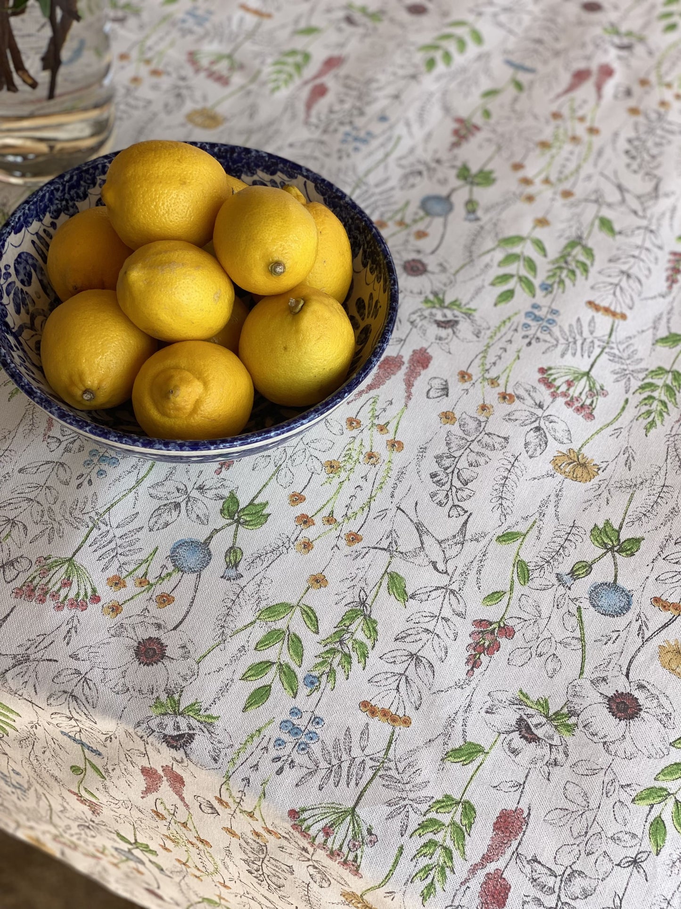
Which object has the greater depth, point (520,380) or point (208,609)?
point (520,380)

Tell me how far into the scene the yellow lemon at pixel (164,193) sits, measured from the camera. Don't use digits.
fifty-five centimetres

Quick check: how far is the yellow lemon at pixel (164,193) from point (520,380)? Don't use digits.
twenty-six centimetres

